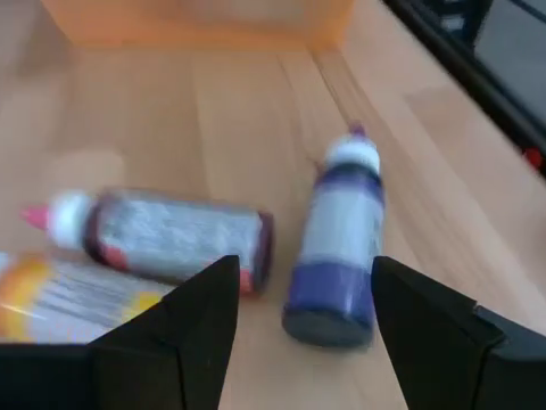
Q1. A vertical line sweeps across the photo from left to right. Which does it reach last, the orange bottle at (30, 294) or the red-capped bottle at (148, 232)?
A1. the red-capped bottle

Q2. If the red-capped bottle at (148, 232) were nudged slightly to the left from the camera's view, would the red-capped bottle at (148, 232) and the orange bottle at (30, 294) end up further apart or closer together?
A2. closer together

